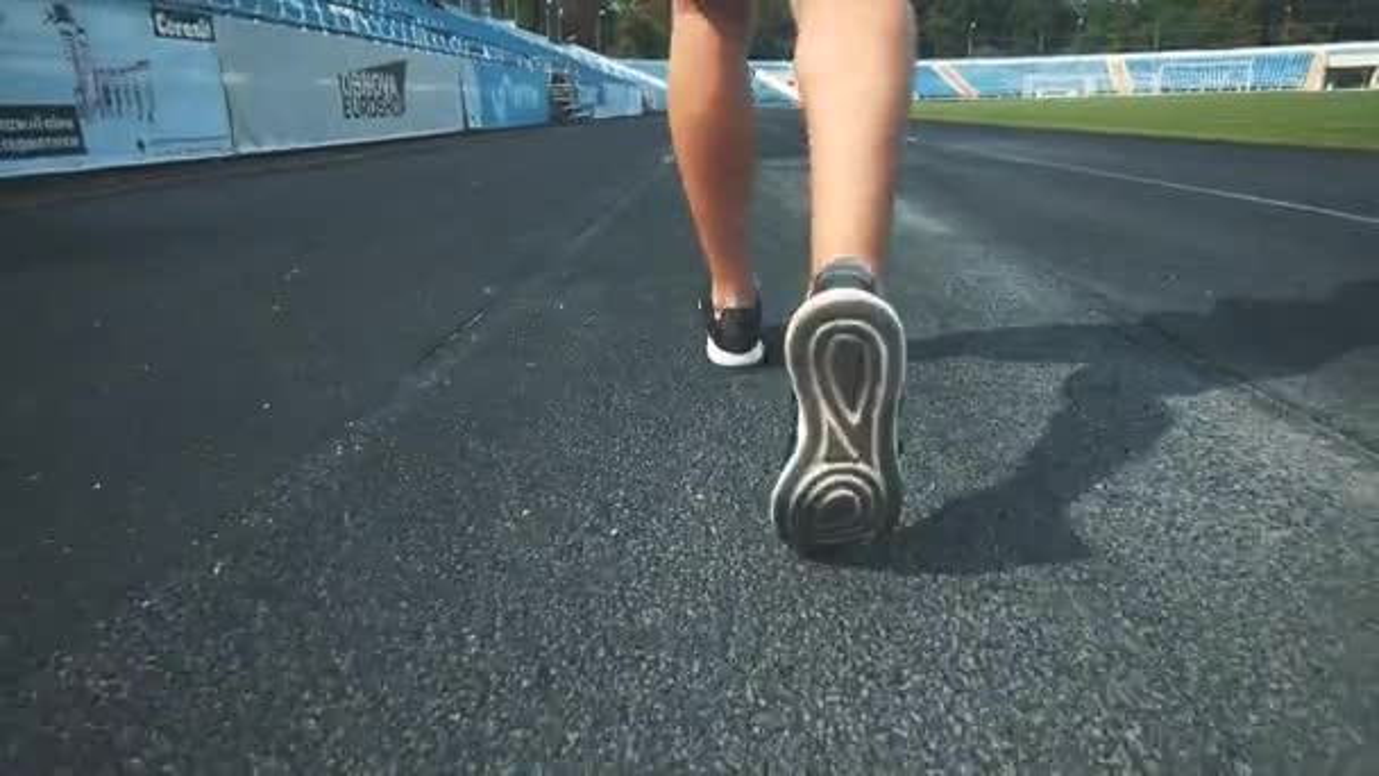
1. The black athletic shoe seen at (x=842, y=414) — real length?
about 0.260 m
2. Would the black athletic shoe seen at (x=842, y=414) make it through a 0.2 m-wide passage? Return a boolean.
true
